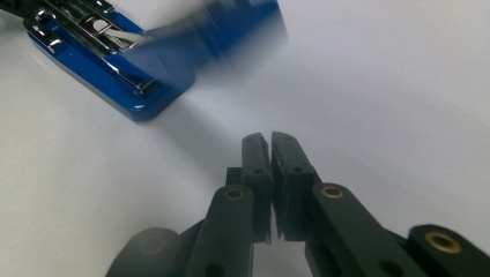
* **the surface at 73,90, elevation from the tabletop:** 0.0 inches
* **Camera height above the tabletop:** 5.0 inches
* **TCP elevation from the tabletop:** 0.9 inches
